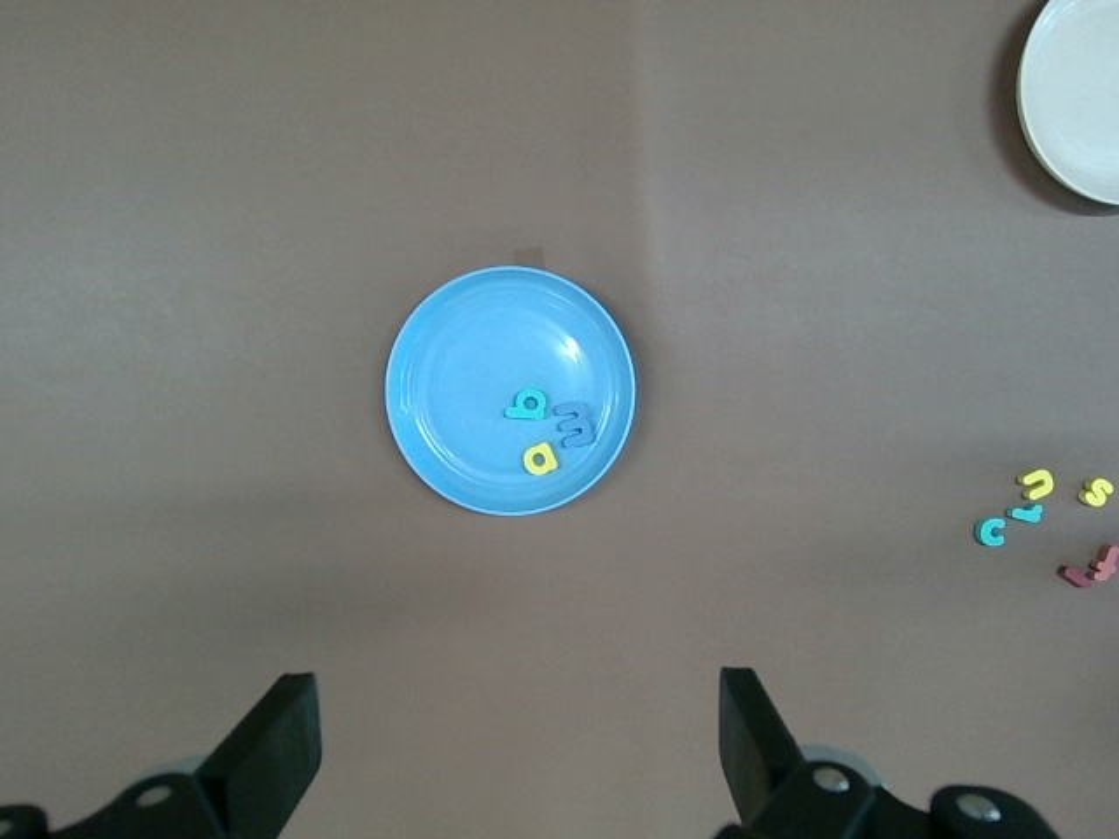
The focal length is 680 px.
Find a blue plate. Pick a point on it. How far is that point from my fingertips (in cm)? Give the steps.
Where the fingertips would meet: at (522, 683), depth ≈ 16.4 cm
Blue plate: at (502, 332), depth ≈ 55.3 cm
Ahead = object depth - fingertip depth = 55.3 - 16.4 = 38.9 cm
Right of the fingertips ≈ -4.0 cm
Down from the fingertips ≈ -13.9 cm
Straight-line distance = √(ahead² + right² + down²) = √(38.9² + (-4.0)² + (-13.9)²) = 41.5 cm
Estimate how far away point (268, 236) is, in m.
0.54
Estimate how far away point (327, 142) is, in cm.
53.8
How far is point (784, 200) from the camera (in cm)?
55.6
